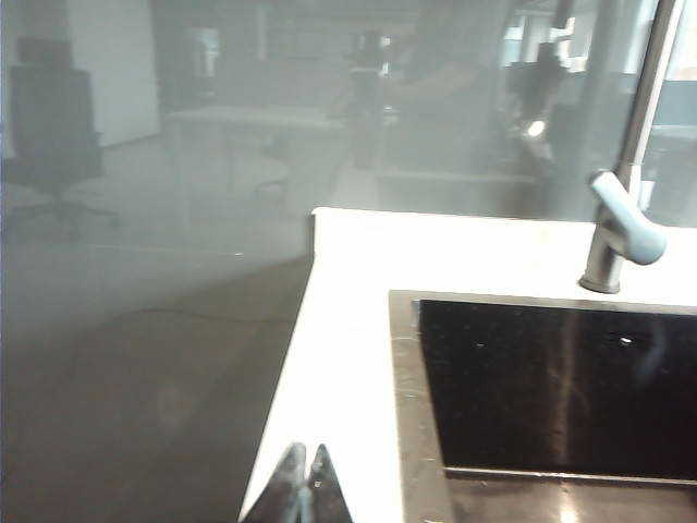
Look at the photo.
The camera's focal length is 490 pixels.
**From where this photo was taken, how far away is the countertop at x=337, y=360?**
38.3 centimetres

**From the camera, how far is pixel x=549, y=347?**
51.2 centimetres

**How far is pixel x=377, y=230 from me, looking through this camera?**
61.6 centimetres

